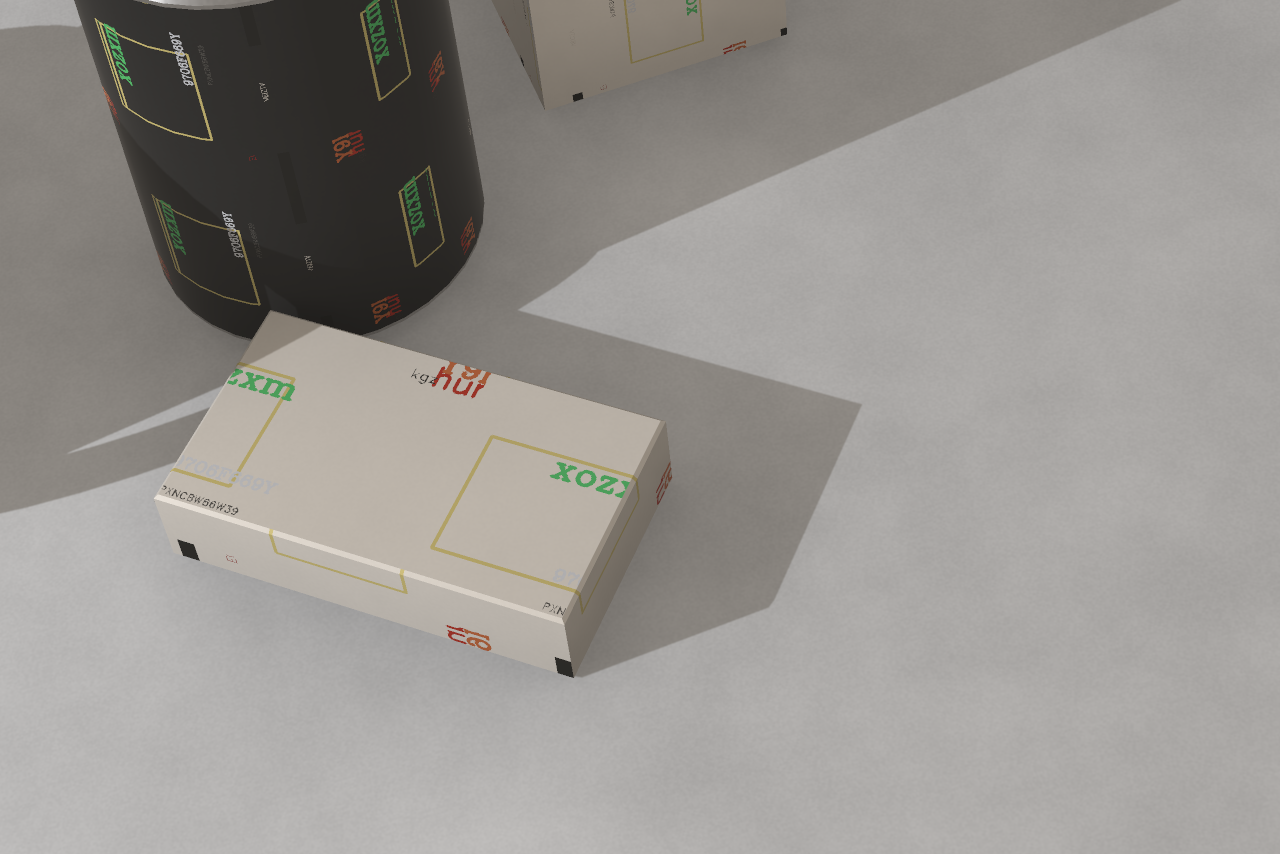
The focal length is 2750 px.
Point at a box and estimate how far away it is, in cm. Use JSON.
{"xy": [418, 490], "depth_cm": 54.9}
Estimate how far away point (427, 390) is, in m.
0.564
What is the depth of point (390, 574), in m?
0.539
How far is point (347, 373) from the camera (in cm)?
56.8
